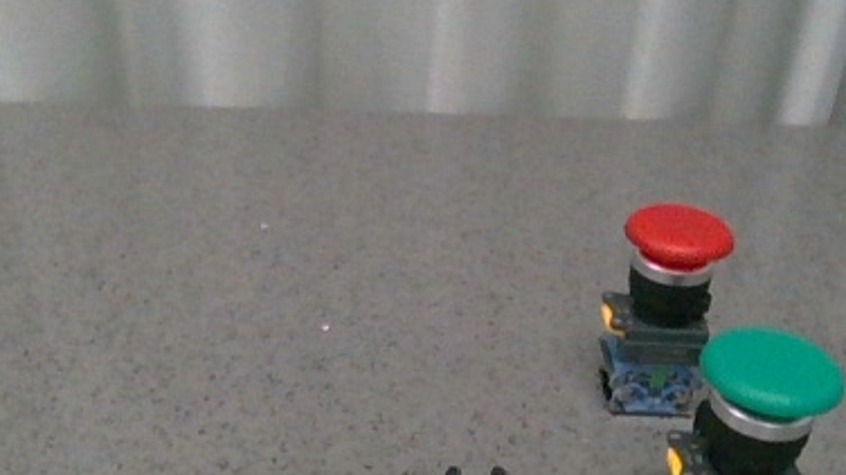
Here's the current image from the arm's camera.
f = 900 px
please estimate depth for the green-capped button at column 770, row 372
[cm] Roughly is fine. Leave out the unit. 23
How wide is the red button at column 680, row 237 where the fingers would close on it, in cm? Roughly is fine. Leave out the unit. 3
How much distance lies between the red button at column 680, row 237 and the green-capped button at column 770, row 372, point to point, in cm? Roughly is fine. Leave out the unit. 9
In this picture, how far from the camera is the red button at column 680, row 237, in cm? Roughly is fine. Leave out the unit. 31
